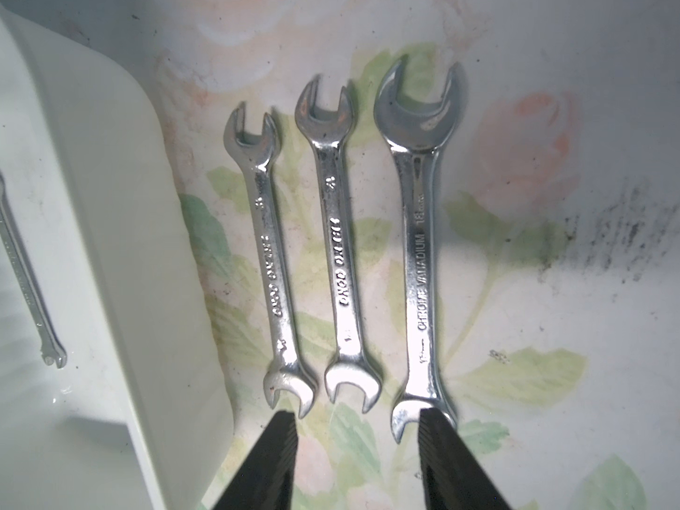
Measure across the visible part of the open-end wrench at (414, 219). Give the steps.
True size: about 14.2 cm
Edge pixels: (413, 421), (416, 110)
Apparent size = sqrt((416 - 413)^2 + (421 - 110)^2) = 311 px
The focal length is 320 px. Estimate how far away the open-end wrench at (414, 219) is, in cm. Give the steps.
Distance = focal length * true size / apparent size = 320 * 14.2 / 311 = 14.6 cm
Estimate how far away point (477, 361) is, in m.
0.153
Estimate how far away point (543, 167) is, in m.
0.130
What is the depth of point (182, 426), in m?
0.148
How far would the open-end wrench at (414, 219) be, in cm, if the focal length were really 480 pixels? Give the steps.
Distance = focal length * true size / apparent size = 480 * 14.2 / 311 = 21.9 cm
